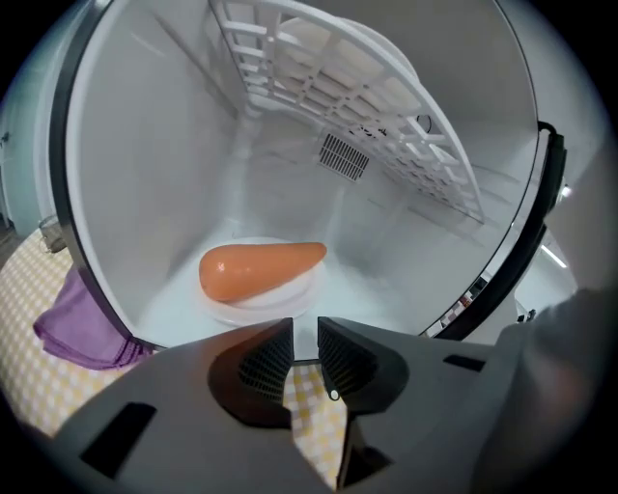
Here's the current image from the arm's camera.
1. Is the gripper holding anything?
No, the gripper isn't holding anything.
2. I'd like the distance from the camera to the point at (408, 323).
Depth: 7.6 in.
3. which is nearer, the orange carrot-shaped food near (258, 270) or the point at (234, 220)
I'd say the orange carrot-shaped food near (258, 270).
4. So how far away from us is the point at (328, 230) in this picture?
10.4 in.
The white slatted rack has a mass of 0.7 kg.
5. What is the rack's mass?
0.7 kg
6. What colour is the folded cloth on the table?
The cloth is purple.
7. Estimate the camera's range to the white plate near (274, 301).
I'd estimate 5.6 in.
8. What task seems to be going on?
Moving a carrot-shaped item into or out of a compartment
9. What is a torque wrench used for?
It tightens bolts or nuts to a set torque.
